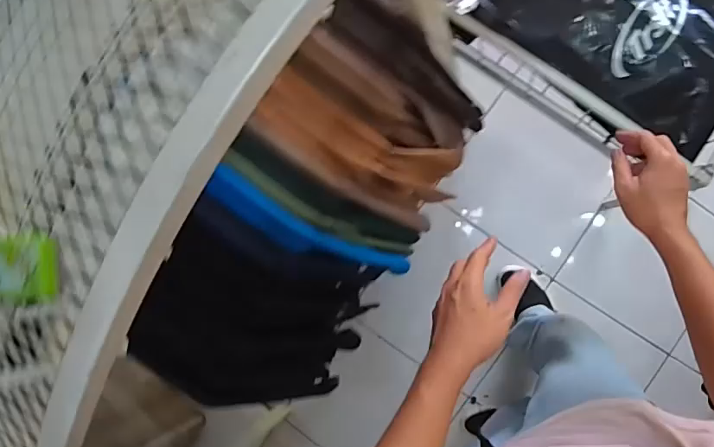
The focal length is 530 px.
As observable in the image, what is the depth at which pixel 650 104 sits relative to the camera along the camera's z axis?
2.197 feet

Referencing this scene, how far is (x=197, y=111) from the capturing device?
37.9 centimetres

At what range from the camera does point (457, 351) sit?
0.49 m

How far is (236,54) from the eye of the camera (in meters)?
0.38

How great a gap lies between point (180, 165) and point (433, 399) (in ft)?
0.94

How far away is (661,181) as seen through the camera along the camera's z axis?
49.6 cm

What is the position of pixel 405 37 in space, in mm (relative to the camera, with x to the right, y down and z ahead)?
(52, -222, 616)

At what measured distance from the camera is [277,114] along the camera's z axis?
0.59 m

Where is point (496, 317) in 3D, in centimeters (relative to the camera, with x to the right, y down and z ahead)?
(13.3, 9.4, 50.5)

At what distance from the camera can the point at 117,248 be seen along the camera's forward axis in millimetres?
395

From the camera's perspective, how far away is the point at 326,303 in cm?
83.5

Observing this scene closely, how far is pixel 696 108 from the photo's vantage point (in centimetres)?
64.8

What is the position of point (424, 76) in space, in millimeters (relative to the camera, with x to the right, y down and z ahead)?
(82, -185, 651)
